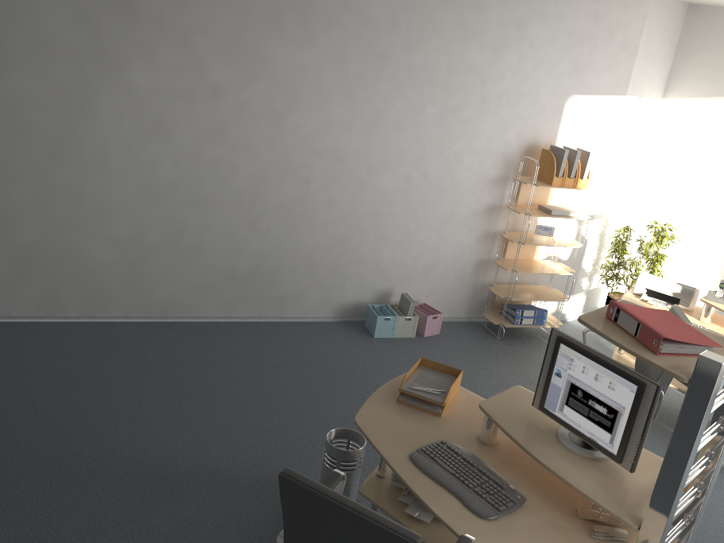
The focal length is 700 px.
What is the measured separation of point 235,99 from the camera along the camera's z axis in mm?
5080

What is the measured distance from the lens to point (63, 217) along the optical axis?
498 centimetres

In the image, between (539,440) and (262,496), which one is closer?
(539,440)

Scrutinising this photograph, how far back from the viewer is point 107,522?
3.34 m

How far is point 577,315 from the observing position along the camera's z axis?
6.95 metres

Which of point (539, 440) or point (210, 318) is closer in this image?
point (539, 440)

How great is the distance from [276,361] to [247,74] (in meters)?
2.08

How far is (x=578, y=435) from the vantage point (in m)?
2.89

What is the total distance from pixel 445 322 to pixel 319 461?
2.56 meters

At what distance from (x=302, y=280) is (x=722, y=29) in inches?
170

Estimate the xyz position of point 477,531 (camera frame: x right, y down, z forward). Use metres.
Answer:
(0.42, 0.94, 2.57)

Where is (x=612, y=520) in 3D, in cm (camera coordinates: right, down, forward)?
(96, 95, 273)

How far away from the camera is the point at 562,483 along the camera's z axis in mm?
2932

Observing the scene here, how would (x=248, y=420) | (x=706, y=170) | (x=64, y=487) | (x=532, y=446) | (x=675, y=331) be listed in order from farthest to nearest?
(x=706, y=170) → (x=248, y=420) → (x=64, y=487) → (x=532, y=446) → (x=675, y=331)

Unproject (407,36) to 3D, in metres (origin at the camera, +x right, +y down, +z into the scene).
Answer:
(0.34, -1.77, 5.32)

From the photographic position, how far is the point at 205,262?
545 cm

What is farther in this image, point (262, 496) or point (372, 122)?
point (372, 122)

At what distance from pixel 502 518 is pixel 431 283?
3632mm

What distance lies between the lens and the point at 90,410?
4.19 m

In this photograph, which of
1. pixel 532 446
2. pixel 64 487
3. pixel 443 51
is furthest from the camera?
pixel 443 51

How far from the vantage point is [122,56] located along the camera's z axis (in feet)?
15.5

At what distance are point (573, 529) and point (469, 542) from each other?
491 mm

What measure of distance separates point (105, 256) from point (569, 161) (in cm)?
377
